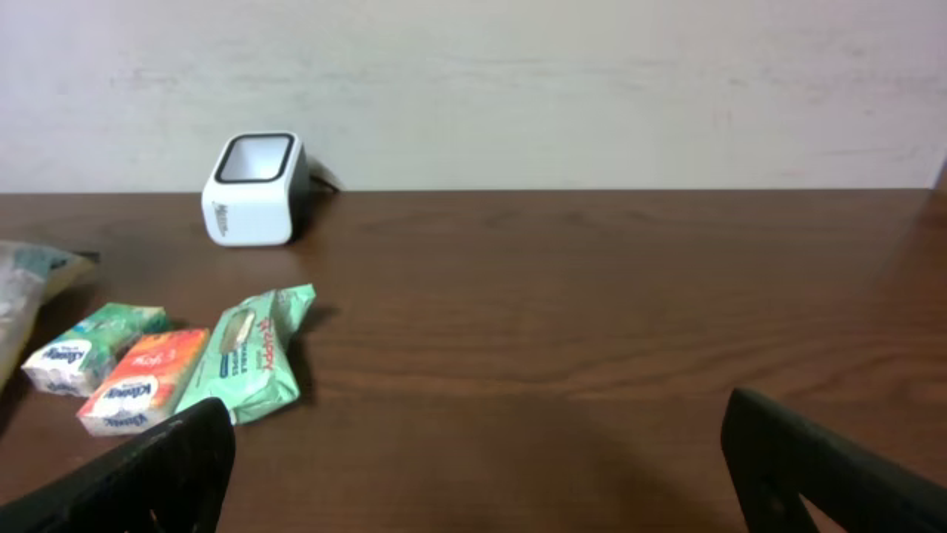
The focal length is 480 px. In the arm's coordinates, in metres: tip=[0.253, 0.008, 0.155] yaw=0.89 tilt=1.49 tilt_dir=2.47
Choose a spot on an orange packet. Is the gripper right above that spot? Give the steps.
Orange packet: pixel (133, 401)
Where the gripper would land: below the image
Offset right in the image ≈ -0.204 m
Offset up in the image ≈ 0.138 m
Image right, in the arm's axes = (cos(yaw), sin(yaw)) = (cos(0.89), sin(0.89)) = (0.629, 0.777)
Image up, in the arm's axes = (-sin(yaw), cos(yaw)) = (-0.777, 0.629)
Move = offset right × image right + offset up × image up = -0.204 × (0.629, 0.777) + 0.138 × (-0.777, 0.629) = (-0.236, -0.072) m
Target = tip + move = (0.253, 0.008) + (-0.236, -0.072) = (0.017, -0.064) m
Distance to move = √((-0.236)² + (-0.072)²) = 0.247 m
Lined up (within 0.02 m)? 0.247 ≥ 0.02, so no
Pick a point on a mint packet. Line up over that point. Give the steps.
Mint packet: pixel (241, 372)
Where the gripper would land: below the image
Offset right in the image ≈ -0.145 m
Offset up in the image ≈ 0.157 m
Image right, in the arm's axes = (cos(yaw), sin(yaw)) = (cos(0.89), sin(0.89)) = (0.629, 0.777)
Image up, in the arm's axes = (-sin(yaw), cos(yaw)) = (-0.777, 0.629)
Move = offset right × image right + offset up × image up = -0.145 × (0.629, 0.777) + 0.157 × (-0.777, 0.629) = (-0.213, -0.014) m
Target = tip + move = (0.253, 0.008) + (-0.213, -0.014) = (0.040, -0.006) m
Distance to move = √((-0.213)² + (-0.014)²) = 0.213 m
Already lined up (within 0.02 m)? 0.213 ≥ 0.02, so no
